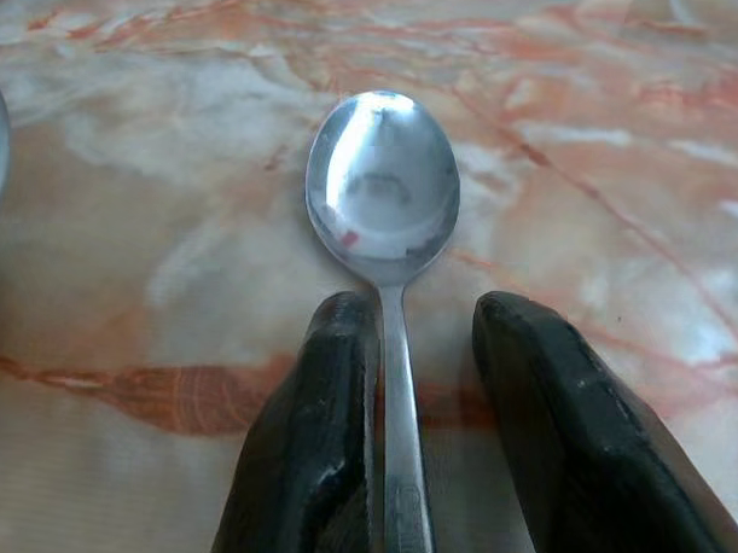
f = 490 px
How far does the camera sit from the surface at column 483, row 443? Use a full sentence.
The estimated depth of the surface at column 483, row 443 from the camera is 0.093 m.
Estimate the camera's range to the surface at column 443, row 419. Use a full sentence.
The camera sees the surface at column 443, row 419 at a depth of 0.096 m.
Estimate depth: the surface at column 311, row 217. Use a full sentence.
The surface at column 311, row 217 lies at roughly 0.132 m from the camera.
What distance is the surface at column 54, row 63 from the camera at? Use a full sentence.
The surface at column 54, row 63 is at a depth of 0.193 m.
Does the surface at column 120, row 547 fall at a range of less than 0.16 m from the camera? Return a boolean.
true
